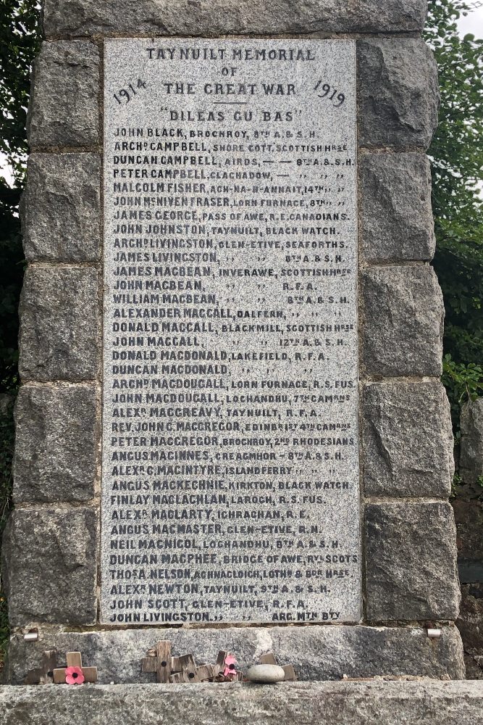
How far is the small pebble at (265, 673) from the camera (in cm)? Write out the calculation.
Opposite edges: (245, 674), (284, 673)
Physical size ≈ 15.5 cm
Size in the image = sqrt((284 - 245)^2 + (674 - 673)^2) = 39 px
Focal length ≈ 720 px
Depth = focal length * physical size / size in the image = 720 * 15.5 / 39 = 286.2 cm
